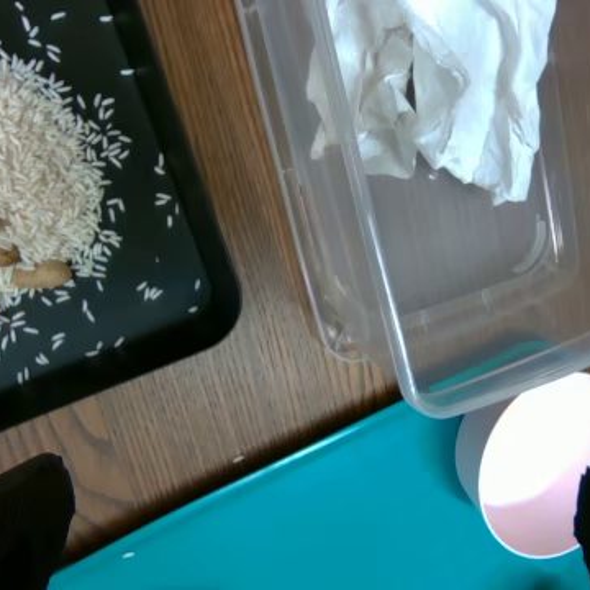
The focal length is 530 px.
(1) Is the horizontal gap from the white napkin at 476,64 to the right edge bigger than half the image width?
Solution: no
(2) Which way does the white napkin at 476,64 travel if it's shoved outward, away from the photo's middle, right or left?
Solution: right
